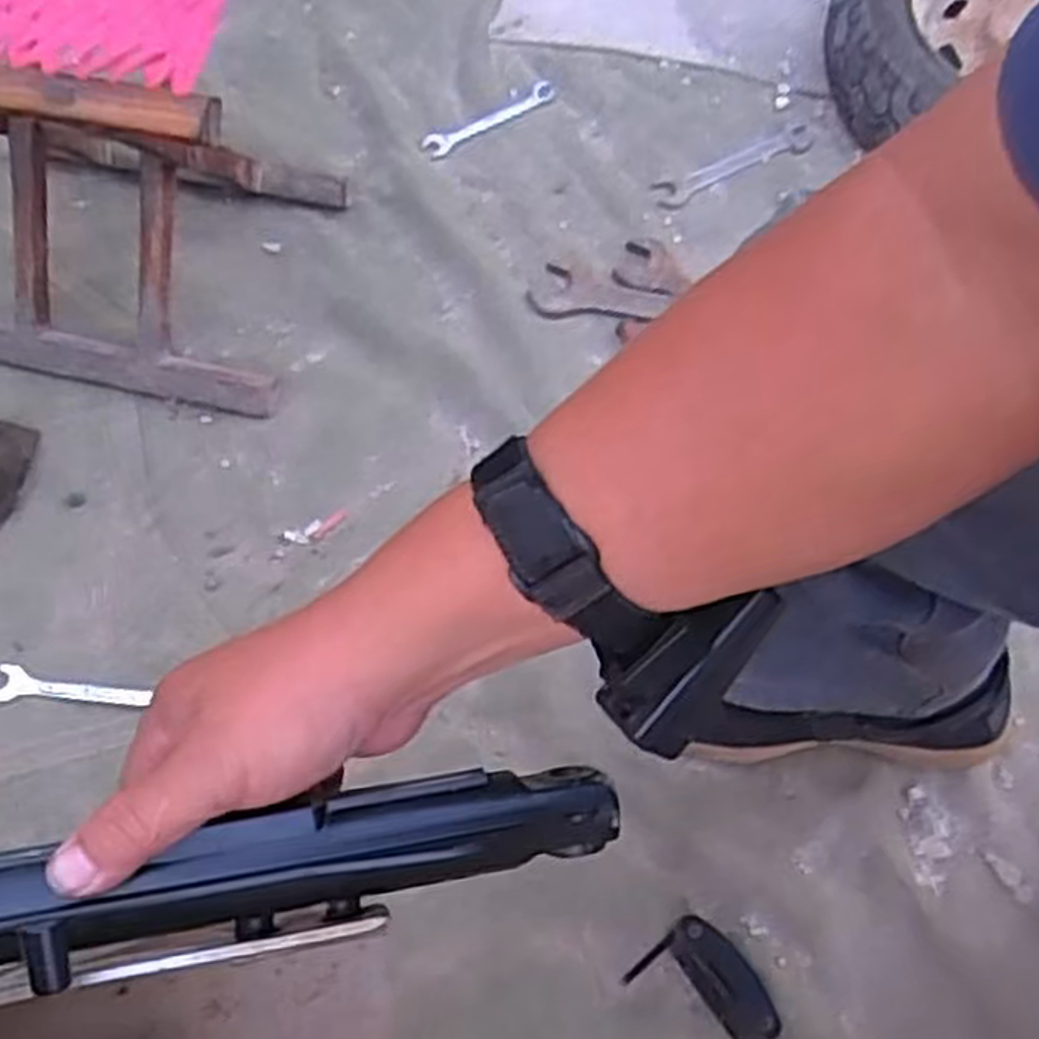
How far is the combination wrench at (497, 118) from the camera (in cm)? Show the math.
Opposite edges: (422, 153), (555, 87)
Actual size across the view ≈ 14.4 cm
Apparent size = √((555 − 422)² + (153 − 87)²) = 148 px
Focal length ≈ 1060 px
Distance from the camera = focal length × actual size / apparent size = 1060 × 14.4 / 148 = 103.1 cm
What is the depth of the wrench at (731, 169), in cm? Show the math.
Opposite edges: (654, 201), (812, 131)
Actual size across the view ≈ 16.2 cm
Apparent size = √((812 − 654)² + (201 − 131)²) = 173 px
Distance from the camera = focal length × actual size / apparent size = 1060 × 16.2 / 173 = 99.3 cm
